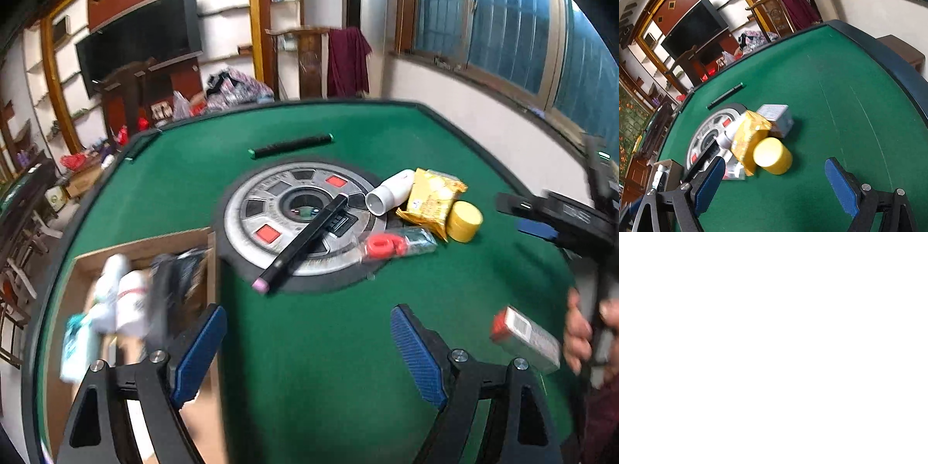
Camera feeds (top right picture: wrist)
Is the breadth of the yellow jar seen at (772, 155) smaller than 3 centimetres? no
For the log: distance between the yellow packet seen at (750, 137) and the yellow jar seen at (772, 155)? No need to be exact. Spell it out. four centimetres
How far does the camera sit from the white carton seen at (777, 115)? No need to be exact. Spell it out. eighteen centimetres
